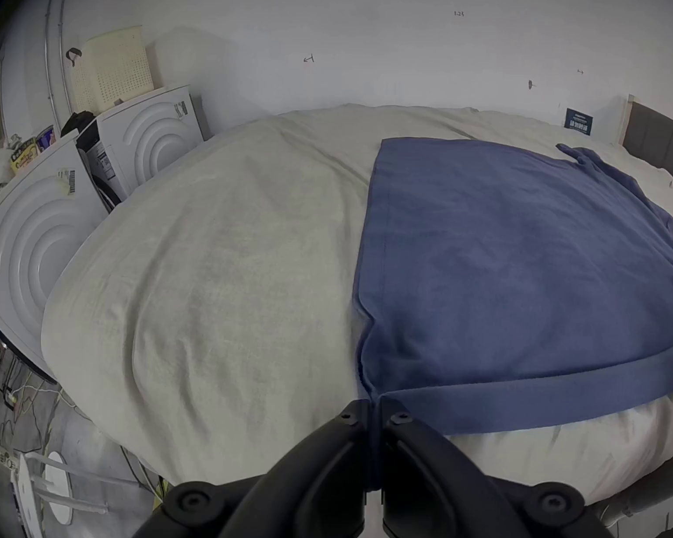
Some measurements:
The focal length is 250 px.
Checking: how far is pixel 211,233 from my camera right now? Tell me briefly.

About 29.4 cm from the camera.

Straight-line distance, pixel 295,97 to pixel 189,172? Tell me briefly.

Roughly 74.2 cm in a straight line.

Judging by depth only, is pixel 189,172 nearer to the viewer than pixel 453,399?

no

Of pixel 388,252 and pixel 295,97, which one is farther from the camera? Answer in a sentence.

Pixel 295,97 is further.

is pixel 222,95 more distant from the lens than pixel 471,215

yes

